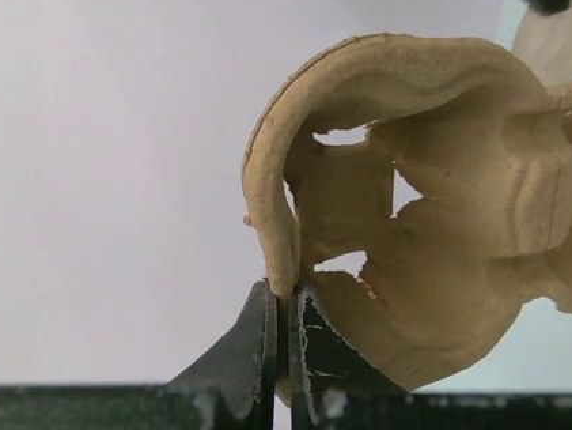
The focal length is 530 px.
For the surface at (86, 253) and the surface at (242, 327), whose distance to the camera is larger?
surface at (86, 253)

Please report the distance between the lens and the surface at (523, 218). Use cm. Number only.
16.9

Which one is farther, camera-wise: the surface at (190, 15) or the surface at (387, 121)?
surface at (190, 15)

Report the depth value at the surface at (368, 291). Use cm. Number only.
17.2

